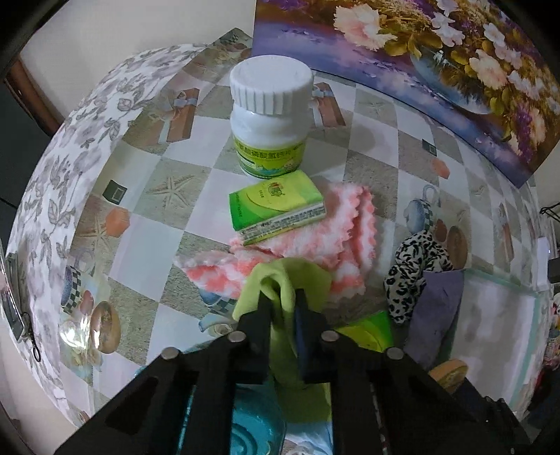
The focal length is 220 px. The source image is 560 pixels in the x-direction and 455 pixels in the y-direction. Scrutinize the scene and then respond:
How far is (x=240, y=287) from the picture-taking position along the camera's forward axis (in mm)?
140

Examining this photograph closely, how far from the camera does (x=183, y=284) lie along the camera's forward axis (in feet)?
0.544

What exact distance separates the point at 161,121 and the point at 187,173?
0.088 metres

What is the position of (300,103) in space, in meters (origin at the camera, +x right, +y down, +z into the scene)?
(0.012, -0.081, 0.107)

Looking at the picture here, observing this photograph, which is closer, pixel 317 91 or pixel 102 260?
pixel 102 260

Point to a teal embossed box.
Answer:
[245, 431]

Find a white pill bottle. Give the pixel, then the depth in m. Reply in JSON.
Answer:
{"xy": [270, 116], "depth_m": 0.112}

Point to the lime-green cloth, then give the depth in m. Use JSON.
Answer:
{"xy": [285, 280], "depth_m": 0.106}

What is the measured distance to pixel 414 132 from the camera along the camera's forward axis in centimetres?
22.1

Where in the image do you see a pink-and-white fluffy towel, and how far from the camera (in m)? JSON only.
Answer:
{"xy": [326, 238], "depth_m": 0.149}

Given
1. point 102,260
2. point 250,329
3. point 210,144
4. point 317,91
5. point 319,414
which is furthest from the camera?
point 317,91

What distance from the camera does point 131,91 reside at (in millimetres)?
233

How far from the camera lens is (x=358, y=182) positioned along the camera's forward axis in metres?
0.197

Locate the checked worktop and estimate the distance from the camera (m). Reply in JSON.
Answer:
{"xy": [378, 140], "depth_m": 0.212}

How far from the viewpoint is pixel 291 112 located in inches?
4.36

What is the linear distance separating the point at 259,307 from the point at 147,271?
125mm

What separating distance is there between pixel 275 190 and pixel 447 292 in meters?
0.150

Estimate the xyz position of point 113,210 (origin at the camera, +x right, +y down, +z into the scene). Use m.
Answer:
(-0.167, -0.030, 0.168)

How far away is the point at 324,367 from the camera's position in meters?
0.066

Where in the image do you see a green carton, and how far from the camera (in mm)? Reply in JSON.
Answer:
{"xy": [277, 210], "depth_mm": 140}

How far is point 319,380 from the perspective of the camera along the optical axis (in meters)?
0.066

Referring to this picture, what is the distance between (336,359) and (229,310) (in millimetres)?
115

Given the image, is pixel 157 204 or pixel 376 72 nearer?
pixel 157 204
